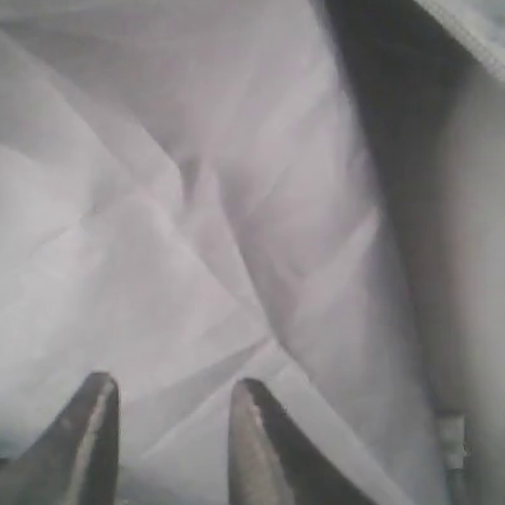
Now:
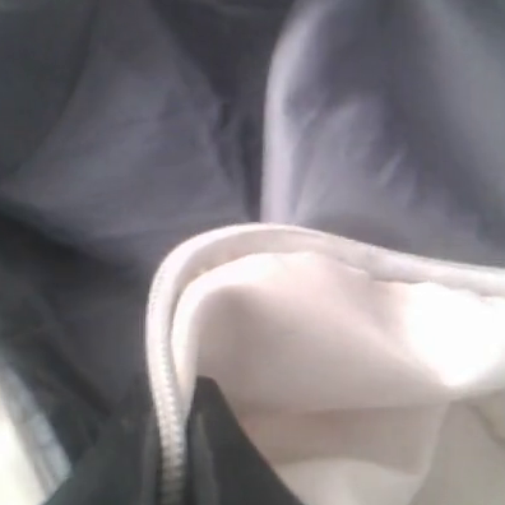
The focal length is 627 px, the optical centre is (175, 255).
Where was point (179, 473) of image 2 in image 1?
moved
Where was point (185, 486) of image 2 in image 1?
on the gripper
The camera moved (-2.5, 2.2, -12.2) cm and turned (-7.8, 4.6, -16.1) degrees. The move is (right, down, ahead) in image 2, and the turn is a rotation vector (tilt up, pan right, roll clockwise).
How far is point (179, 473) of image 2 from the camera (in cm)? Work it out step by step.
Same point in image 1: it moved, so can't triangulate
Depth by eye ≈ 9.7 cm
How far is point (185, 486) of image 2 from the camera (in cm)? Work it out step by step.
Same point in image 1: it moves with the camera, so can't triangulate
Depth by eye ≈ 9.6 cm
